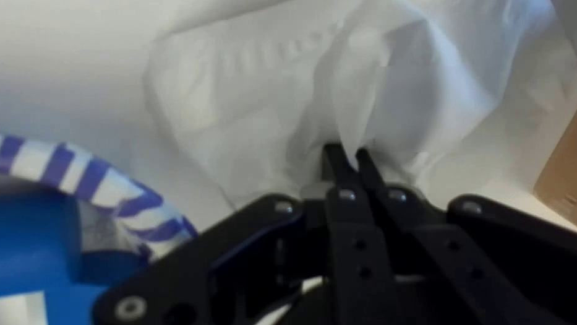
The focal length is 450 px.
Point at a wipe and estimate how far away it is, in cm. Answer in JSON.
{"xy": [410, 64], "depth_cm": 15.0}
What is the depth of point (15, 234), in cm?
12.6
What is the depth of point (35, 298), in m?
0.160
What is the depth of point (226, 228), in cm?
11.1
